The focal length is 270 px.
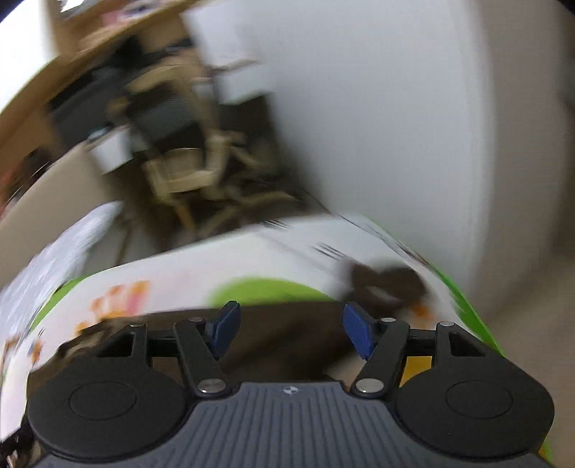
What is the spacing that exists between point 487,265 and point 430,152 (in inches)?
10.75

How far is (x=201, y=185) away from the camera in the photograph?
3.141 feet

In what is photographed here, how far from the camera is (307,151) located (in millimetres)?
1101

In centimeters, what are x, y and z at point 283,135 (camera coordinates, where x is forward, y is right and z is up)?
(129.0, -4.9, 56.5)

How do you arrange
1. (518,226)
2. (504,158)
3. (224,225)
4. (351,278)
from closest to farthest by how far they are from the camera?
(351,278) < (504,158) < (518,226) < (224,225)

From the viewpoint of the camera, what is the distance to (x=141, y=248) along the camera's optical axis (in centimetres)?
116.9

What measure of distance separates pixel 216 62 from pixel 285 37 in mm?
586

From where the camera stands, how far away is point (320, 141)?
0.927 meters

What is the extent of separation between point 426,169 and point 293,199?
98.2 centimetres

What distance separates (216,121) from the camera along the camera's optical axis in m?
0.806

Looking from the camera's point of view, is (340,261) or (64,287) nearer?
(340,261)

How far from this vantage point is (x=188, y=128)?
98.4 cm

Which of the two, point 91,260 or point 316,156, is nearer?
point 91,260

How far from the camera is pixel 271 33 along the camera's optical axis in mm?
731

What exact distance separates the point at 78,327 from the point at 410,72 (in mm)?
692

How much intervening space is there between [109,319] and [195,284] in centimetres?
14.9

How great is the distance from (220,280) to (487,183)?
414mm

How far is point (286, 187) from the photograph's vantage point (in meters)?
1.508

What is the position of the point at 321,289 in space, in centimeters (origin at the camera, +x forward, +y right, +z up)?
(25.8, 2.7, -4.1)

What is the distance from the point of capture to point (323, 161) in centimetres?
100.4

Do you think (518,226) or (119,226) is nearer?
(518,226)

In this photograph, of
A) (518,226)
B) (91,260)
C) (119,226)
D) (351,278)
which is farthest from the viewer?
(119,226)

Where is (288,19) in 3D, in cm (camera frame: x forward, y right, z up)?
(57.8, -1.2, 66.0)
